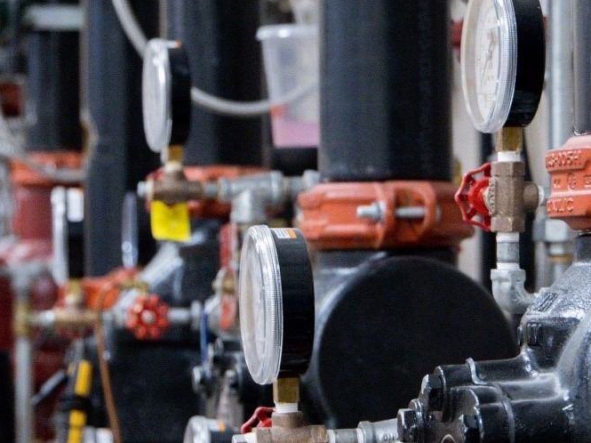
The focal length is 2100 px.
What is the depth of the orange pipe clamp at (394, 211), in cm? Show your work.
Edges: (296, 217), (460, 213)
Physical size ~ 18.2 cm
Size in the image = sqrt((460 - 296)**2 + (217 - 213)**2) = 164 px
Distance from the camera = focal length * physical size / size in the image = 2100 * 18.2 / 164 = 233.0 cm
